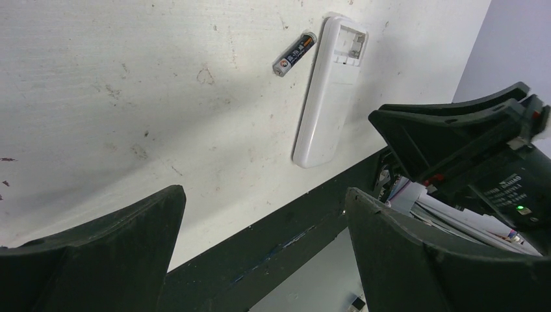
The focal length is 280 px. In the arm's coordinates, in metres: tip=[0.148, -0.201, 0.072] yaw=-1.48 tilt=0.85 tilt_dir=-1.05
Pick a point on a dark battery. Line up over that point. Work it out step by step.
Dark battery: at (293, 54)
Going straight down, the gripper lands at: (197, 147)
Error right in the picture ≈ 0.084 m
Error up in the picture ≈ 0.048 m
Picture right, in the arm's axes = (cos(yaw), sin(yaw)) = (cos(-1.48), sin(-1.48)) = (0.091, -0.996)
Picture up, in the arm's axes = (-sin(yaw), cos(yaw)) = (0.996, 0.091)
Move = error right · picture right + error up · picture up = 0.084 · (0.091, -0.996) + 0.048 · (0.996, 0.091) = (0.055, -0.079) m
Goal = tip + move = (0.148, -0.201) + (0.055, -0.079) = (0.203, -0.280) m
Length of the move = √(0.055² + (-0.079)²) = 0.096 m
Lined up to begin with (within 0.02 m)? 0.096 ≥ 0.02, so no
